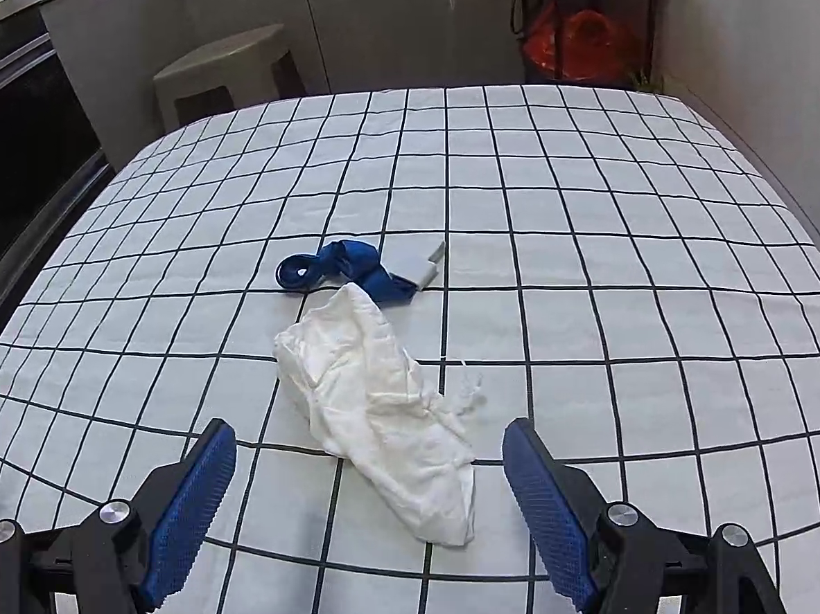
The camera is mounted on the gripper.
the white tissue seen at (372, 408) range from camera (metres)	0.161
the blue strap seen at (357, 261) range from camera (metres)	0.208
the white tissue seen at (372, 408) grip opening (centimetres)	4.4
